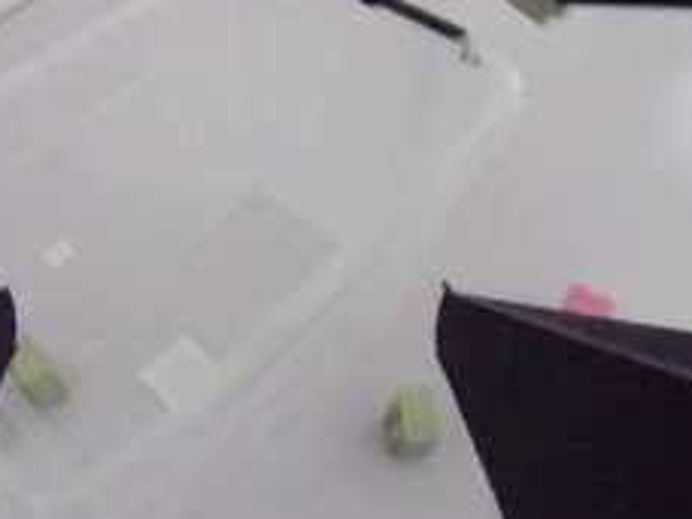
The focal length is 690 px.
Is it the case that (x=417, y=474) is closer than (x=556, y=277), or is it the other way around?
(x=417, y=474)

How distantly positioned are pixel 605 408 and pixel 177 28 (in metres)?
0.332

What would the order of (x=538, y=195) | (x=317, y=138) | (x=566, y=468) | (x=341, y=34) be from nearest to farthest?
(x=566, y=468) → (x=341, y=34) → (x=317, y=138) → (x=538, y=195)

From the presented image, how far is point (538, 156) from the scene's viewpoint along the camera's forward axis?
0.522 m

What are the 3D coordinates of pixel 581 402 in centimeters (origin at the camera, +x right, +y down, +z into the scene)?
(2.7, 1.7, 7.6)

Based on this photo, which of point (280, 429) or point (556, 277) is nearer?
point (280, 429)

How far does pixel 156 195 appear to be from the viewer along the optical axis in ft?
1.320

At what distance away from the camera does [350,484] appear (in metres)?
0.370

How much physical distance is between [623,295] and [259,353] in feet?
1.052

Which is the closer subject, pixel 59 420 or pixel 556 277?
pixel 59 420

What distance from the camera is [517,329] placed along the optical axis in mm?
89

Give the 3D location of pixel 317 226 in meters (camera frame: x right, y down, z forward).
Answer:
(-0.020, -0.023, 0.468)

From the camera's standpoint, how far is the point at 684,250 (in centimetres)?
47.6

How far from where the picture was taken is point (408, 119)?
0.373 meters

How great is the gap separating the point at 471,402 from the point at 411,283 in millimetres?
346

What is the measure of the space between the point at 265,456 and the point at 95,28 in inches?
9.77

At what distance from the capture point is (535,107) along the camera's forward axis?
0.555 meters

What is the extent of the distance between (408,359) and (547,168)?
19.9 cm

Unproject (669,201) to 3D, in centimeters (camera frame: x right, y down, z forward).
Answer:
(25.7, -3.5, 50.3)

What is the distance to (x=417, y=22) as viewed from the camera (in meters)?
0.320

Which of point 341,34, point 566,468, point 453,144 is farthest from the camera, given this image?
point 341,34

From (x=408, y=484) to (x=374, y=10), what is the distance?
0.835 feet

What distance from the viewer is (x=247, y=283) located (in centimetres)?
43.8
